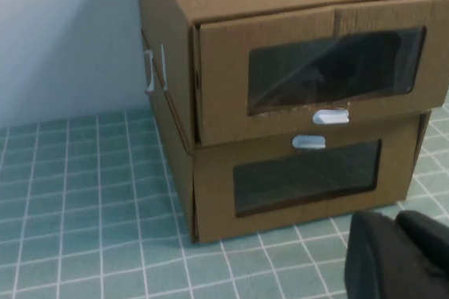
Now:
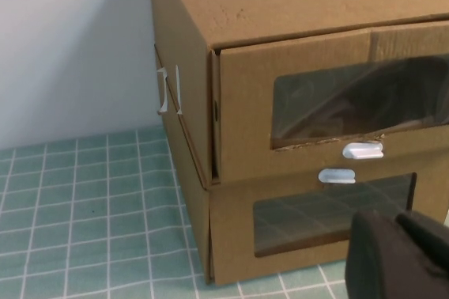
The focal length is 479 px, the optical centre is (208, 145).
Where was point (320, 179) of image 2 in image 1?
[294, 144]
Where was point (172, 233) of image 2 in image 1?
[160, 201]
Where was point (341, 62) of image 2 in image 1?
[308, 35]
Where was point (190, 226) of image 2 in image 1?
[176, 194]
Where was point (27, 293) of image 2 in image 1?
[24, 254]
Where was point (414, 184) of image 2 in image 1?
[380, 151]
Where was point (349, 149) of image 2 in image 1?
[318, 115]
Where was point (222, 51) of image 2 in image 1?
[201, 26]
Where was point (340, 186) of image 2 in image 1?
[312, 151]
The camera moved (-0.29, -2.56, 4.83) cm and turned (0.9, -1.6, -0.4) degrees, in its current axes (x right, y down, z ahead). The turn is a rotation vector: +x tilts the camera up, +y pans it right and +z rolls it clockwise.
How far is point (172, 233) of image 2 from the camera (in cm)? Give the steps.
Same point in image 1: (160, 201)
Lens distortion: small
Without the rotation = (160, 201) rotated by (-0.9, 1.6, 0.4) degrees = (173, 208)
Parallax in y = 208 - 233 = -25 px
Pixels from centre = 208 - 145 = 63 px
Depth = (focal length * move down - pixels from centre * move ahead) / parallax = (479 * (-2.56) - 63 * 4.83) / (-25) = (-1226.24 - 304.29) / (-25) = -1530.53 / (-25) = 61.2 cm
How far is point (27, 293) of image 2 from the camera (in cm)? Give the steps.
Same point in image 1: (24, 254)
Lens distortion: small
Without the rotation = (24, 254) rotated by (-0.9, 1.6, 0.4) degrees = (38, 260)
Parallax in y = 260 - 293 = -33 px
Pixels from centre = 260 - 145 = 115 px
Depth = (focal length * move down - pixels from centre * move ahead) / parallax = (479 * (-2.56) - 115 * 4.83) / (-33) = (-1226.24 - 555.45) / (-33) = -1781.69 / (-33) = 54.0 cm
